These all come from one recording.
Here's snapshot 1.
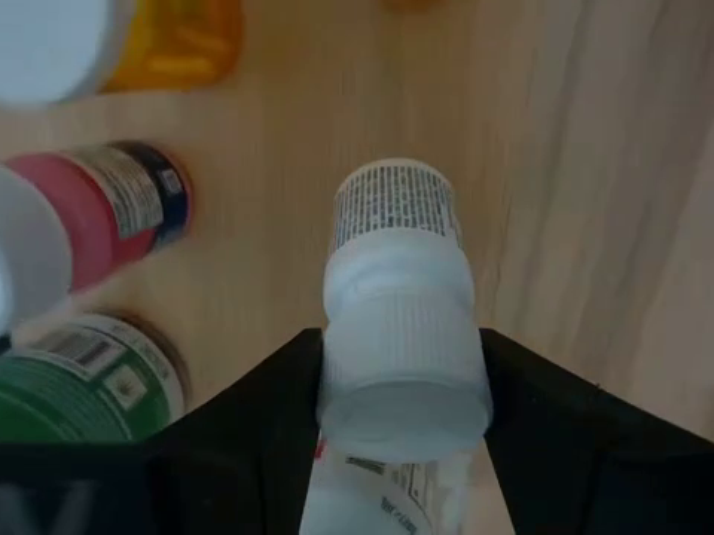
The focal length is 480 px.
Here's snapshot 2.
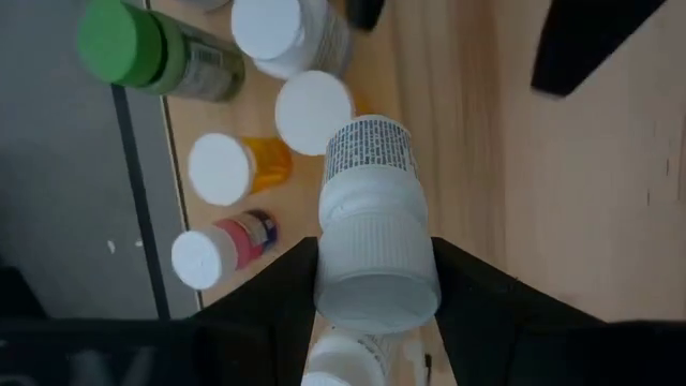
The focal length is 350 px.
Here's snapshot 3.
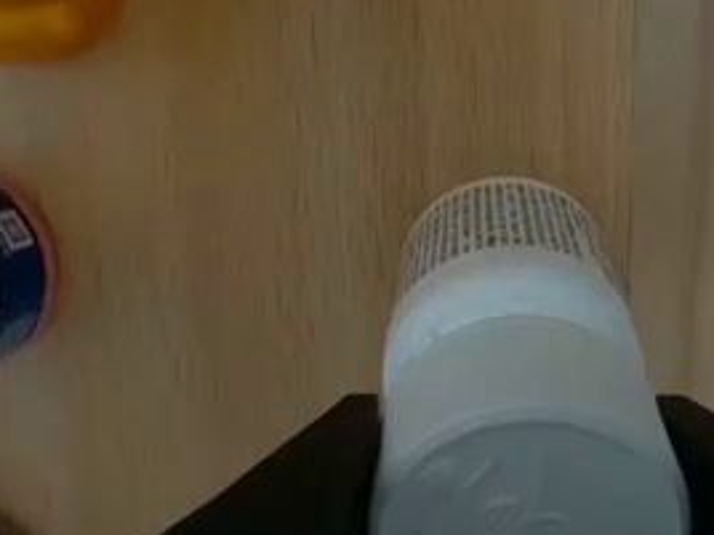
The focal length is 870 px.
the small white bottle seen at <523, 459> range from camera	0.082 m
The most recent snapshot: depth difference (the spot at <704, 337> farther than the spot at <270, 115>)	0.036 m
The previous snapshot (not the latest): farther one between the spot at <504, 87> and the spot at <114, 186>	The spot at <114, 186>
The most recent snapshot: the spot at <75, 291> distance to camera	0.168 m
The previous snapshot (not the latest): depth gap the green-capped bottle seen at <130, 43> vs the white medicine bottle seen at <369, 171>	0.080 m
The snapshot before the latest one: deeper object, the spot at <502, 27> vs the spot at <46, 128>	The spot at <46, 128>
